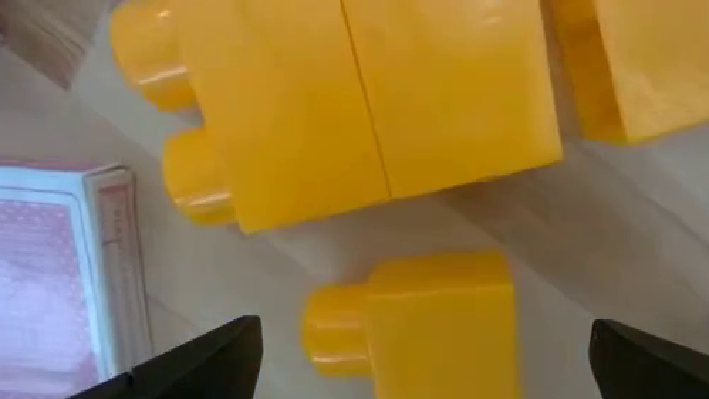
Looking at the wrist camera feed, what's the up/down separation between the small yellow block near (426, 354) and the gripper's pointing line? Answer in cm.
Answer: 1cm down
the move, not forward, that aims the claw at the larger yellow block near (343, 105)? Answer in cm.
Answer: 2cm left / 5cm up
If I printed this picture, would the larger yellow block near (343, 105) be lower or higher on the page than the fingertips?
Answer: Higher
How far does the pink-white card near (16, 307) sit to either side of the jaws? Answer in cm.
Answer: 13cm left
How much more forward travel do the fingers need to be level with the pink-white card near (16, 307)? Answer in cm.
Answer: About 3cm
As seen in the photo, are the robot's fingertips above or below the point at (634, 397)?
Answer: Above
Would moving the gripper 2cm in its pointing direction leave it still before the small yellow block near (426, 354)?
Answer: No
